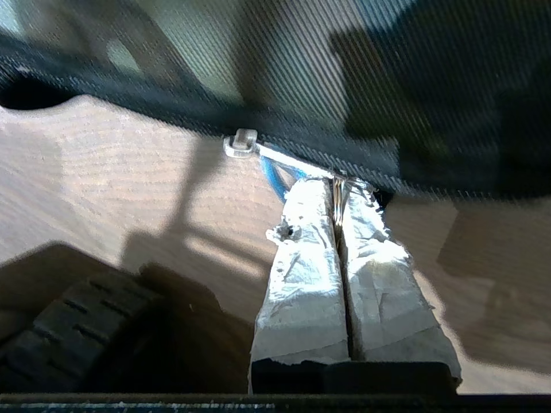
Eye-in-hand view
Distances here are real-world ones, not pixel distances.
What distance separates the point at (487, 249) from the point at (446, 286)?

Approximately 4.2 cm

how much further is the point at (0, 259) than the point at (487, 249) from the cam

Approximately 16.5 cm

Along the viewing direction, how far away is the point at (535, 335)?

Approximately 26.7 cm

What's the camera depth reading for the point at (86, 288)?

Approximately 29.8 cm

